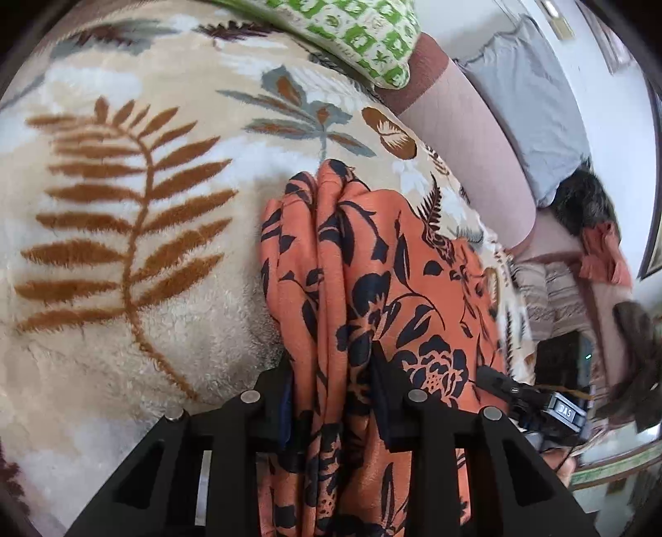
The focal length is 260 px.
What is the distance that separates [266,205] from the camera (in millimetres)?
144

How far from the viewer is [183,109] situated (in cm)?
11.9

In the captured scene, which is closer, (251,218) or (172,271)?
(172,271)

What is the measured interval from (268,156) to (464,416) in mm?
184

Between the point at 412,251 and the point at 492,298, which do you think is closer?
the point at 412,251

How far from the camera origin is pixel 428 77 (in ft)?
1.23

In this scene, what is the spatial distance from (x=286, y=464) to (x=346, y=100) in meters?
0.37

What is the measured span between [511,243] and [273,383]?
94.1 centimetres

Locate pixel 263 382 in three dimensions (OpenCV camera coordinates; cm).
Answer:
(-2.5, 3.7, 8.8)

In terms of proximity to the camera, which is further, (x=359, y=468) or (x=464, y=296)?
(x=464, y=296)

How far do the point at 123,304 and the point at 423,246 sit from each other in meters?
0.18

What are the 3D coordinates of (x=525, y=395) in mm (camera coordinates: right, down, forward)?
(159, 91, 146)

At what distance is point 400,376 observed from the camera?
91 millimetres

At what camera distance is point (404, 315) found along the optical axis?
0.458ft

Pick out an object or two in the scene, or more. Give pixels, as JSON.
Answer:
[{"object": "grey pillow", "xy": [525, 103]}, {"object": "dark garment", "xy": [587, 201]}]

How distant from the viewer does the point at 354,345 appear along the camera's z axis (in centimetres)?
10.0

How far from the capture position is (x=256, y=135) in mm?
156

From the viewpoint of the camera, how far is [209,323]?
9.9 cm
